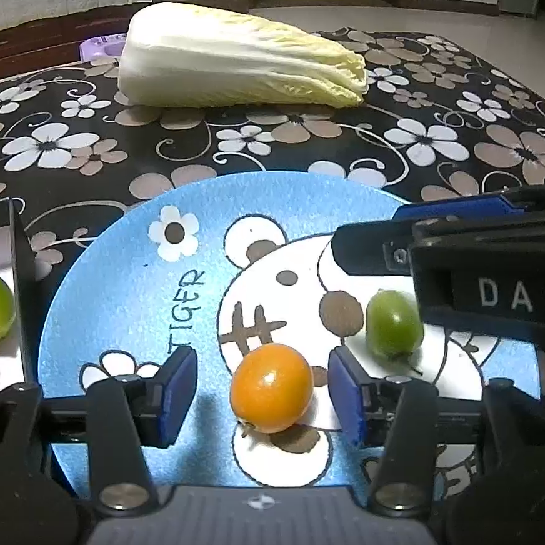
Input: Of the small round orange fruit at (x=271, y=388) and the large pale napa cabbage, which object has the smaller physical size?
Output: small round orange fruit
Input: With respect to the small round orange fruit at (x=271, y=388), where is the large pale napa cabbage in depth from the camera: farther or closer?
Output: farther
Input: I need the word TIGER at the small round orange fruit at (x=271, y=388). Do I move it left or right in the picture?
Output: right
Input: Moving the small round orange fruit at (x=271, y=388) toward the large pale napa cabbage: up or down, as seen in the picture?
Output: up
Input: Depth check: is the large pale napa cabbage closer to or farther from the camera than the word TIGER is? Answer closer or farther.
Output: farther
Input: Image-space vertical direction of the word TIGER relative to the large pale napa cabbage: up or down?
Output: down
